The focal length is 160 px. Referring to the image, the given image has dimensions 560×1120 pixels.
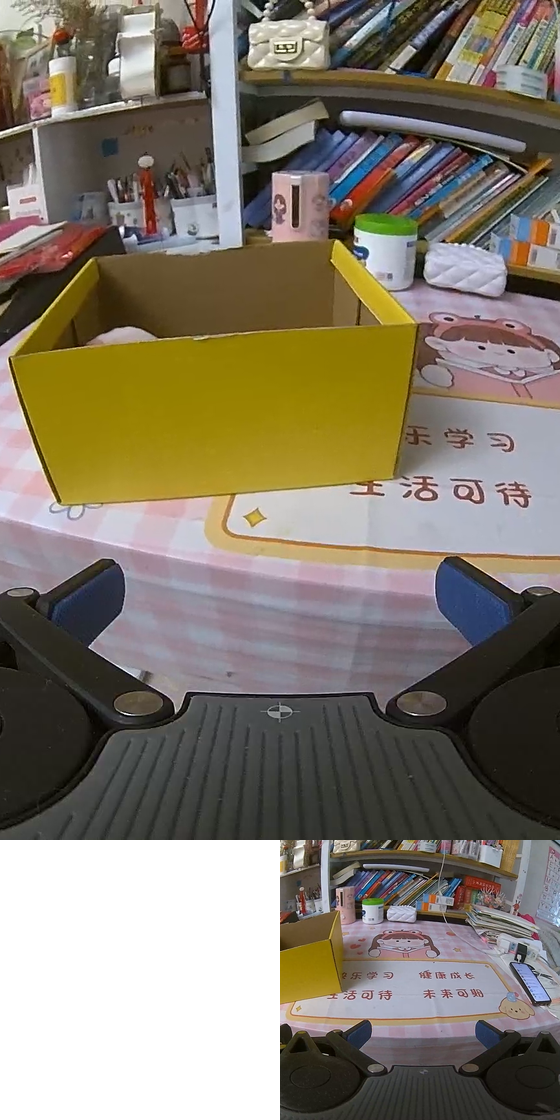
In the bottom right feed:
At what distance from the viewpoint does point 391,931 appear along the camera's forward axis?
580 millimetres

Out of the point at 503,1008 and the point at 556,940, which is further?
the point at 556,940

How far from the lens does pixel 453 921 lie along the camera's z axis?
759mm

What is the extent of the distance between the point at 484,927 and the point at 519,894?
360 mm

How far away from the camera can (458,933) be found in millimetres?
637

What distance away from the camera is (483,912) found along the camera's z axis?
532 mm

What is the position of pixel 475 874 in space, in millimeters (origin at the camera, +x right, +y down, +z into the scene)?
(338, -652, 785)

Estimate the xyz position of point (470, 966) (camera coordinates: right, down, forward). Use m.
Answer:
(0.142, -0.039, 0.437)

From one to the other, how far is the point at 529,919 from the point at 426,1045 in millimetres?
858

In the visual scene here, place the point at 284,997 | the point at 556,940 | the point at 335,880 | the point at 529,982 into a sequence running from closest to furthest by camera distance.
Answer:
the point at 284,997 → the point at 529,982 → the point at 335,880 → the point at 556,940

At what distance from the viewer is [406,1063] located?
27.2 centimetres

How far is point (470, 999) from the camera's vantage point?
329mm

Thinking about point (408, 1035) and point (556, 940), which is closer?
point (408, 1035)

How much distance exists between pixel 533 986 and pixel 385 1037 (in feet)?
1.270

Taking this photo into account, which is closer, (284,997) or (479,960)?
(284,997)

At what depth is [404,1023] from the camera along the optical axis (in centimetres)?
26.6

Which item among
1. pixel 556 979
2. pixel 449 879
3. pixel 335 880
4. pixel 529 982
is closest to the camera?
pixel 529 982

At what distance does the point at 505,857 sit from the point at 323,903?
36.82 inches

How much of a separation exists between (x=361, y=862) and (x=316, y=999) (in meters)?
0.712

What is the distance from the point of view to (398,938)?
20.81 inches

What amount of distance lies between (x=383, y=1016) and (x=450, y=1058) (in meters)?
0.146

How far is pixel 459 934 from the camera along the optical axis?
0.626 meters

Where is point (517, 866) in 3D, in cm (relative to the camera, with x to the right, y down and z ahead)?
(52.2, -61.7, 58.1)
